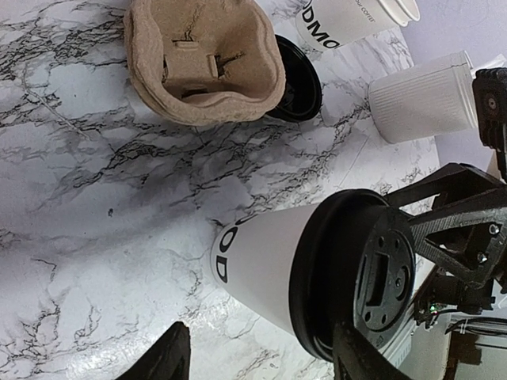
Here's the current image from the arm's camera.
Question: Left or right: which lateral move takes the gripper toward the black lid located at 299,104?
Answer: right

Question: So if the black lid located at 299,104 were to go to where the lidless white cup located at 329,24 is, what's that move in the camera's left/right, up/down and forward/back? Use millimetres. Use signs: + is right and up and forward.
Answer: [+37, +96, -7]

